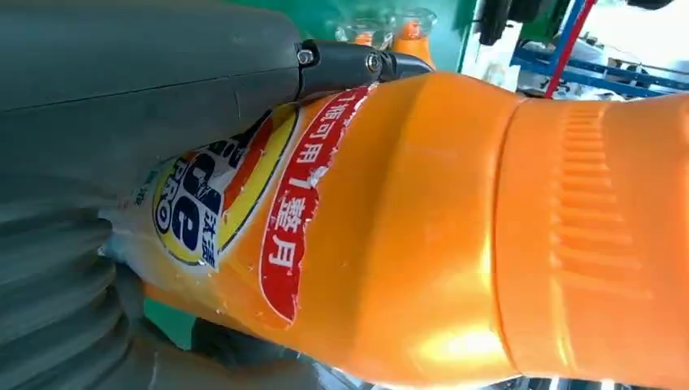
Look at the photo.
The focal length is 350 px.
Estimate how far from the lens the spot at pixel (176, 331) is.
=> 0.357 m
